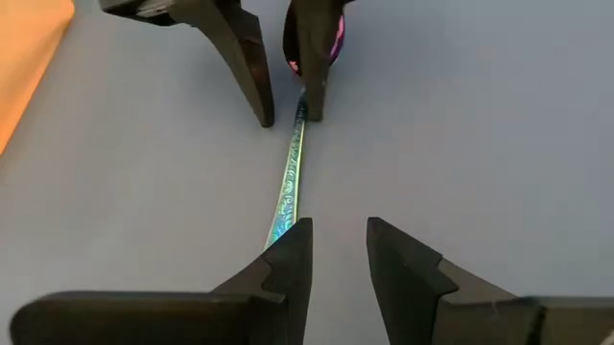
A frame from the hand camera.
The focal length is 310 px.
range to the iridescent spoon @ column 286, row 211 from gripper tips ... 2.5 inches
